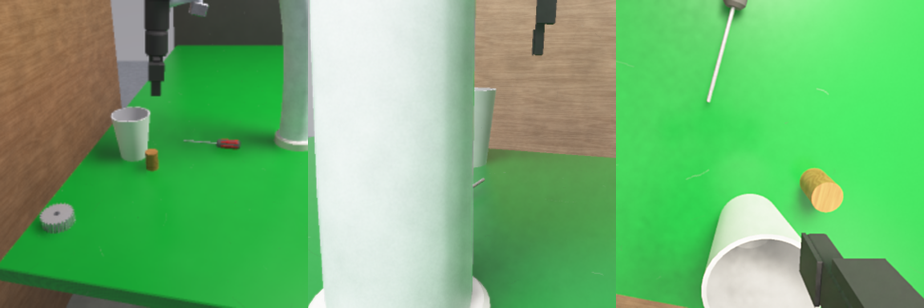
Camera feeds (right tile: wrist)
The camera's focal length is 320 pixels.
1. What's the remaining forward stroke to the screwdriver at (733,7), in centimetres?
about 12.4 centimetres
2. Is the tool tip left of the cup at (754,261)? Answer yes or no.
yes
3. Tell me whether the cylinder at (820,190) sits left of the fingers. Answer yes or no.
no
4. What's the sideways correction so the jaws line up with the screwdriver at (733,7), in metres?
0.018 metres to the right
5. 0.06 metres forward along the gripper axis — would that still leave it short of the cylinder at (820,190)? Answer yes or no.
yes
